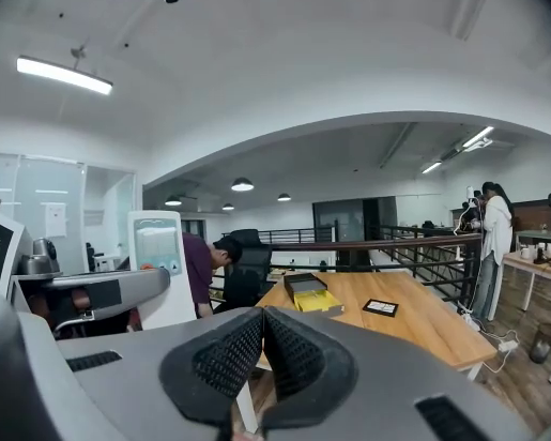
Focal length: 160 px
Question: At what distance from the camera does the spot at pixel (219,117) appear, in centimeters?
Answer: The depth is 190 cm.

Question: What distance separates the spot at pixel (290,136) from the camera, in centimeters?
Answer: Maybe 169 cm.

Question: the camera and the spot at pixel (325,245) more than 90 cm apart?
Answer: Yes

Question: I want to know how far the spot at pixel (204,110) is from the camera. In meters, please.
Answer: The spot at pixel (204,110) sits about 2.01 m away.

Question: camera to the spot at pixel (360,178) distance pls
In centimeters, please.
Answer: Roughly 570 cm from the viewpoint.

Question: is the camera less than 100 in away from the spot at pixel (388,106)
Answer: Yes

